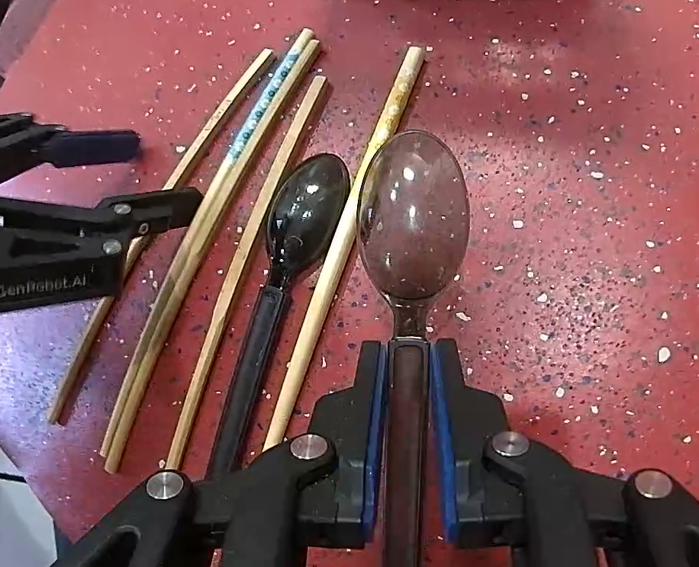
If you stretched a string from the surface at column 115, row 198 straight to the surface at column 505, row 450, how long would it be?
169 mm
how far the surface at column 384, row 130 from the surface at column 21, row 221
151 mm
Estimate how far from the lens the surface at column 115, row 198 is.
174 mm
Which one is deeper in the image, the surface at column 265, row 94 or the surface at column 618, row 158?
the surface at column 265, row 94
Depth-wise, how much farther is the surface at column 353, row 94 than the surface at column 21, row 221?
59 mm
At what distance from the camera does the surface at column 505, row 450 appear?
78 mm
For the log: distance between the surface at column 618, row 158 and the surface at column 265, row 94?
165 mm
